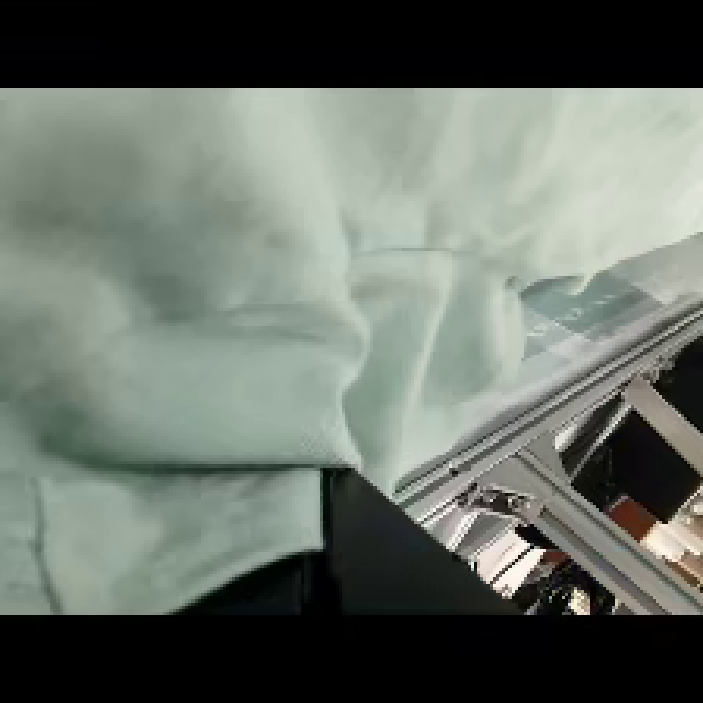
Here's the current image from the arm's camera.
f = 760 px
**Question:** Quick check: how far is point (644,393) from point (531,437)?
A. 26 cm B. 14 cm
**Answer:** B

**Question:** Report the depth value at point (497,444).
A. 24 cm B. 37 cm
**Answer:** B

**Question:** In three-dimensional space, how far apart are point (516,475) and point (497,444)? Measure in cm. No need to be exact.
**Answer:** 2 cm

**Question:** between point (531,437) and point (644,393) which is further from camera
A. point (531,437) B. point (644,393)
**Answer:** B

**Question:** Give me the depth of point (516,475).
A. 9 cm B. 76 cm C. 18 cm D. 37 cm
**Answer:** D

